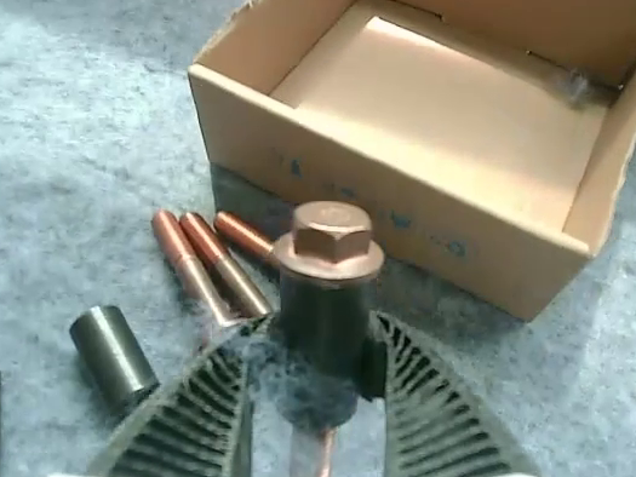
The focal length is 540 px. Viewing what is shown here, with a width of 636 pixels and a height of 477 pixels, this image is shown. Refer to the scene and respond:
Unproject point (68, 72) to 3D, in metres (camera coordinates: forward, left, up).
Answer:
(0.268, 0.119, 0.080)

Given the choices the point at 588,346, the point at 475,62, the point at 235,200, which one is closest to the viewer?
the point at 588,346

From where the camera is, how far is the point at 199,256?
21.8cm

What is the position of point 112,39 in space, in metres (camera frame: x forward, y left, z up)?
(0.281, 0.104, 0.101)

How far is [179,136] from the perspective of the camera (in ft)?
0.823

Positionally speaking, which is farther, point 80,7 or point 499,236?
point 80,7

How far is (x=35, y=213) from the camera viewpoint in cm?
22.8

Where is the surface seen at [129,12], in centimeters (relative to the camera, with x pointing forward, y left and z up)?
(29.3, 9.9, 11.9)

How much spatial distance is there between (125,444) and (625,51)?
0.274 metres

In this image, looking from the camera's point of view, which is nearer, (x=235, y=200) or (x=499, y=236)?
(x=499, y=236)

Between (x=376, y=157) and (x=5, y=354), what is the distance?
146 mm

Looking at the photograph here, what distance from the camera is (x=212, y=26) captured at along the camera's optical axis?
290 millimetres

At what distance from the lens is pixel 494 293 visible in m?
0.205

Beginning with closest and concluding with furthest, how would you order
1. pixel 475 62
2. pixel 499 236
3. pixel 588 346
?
pixel 499 236
pixel 588 346
pixel 475 62

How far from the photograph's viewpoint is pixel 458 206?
0.579 ft

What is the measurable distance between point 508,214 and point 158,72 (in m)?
0.187

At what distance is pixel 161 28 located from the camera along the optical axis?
0.943 feet

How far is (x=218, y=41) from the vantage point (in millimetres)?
209

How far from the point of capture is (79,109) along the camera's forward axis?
25.7 cm

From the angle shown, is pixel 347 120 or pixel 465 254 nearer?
pixel 465 254

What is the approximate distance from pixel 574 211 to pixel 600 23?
0.099 m

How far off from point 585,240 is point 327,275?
0.418 ft

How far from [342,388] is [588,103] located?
0.755 ft
